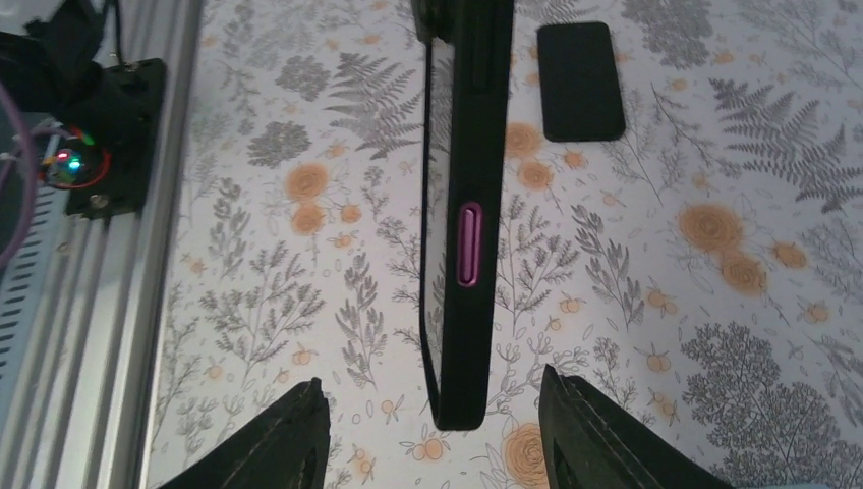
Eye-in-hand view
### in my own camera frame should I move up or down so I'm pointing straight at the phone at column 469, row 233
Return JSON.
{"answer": "up"}

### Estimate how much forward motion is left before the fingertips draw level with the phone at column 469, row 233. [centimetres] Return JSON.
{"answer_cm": 1.6}

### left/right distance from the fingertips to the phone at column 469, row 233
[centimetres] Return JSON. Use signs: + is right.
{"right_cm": 0.6}

